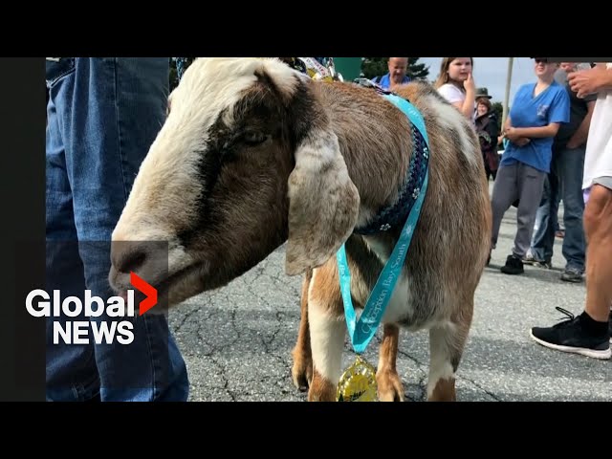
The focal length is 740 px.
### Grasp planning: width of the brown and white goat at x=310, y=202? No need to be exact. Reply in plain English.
I'd say 387 millimetres.

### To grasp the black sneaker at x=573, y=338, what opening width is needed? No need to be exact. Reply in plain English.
That'd be about 92 millimetres.

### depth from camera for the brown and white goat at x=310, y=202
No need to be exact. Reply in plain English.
930 millimetres from the camera.

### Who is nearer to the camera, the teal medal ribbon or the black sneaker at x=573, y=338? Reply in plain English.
The teal medal ribbon, I think.

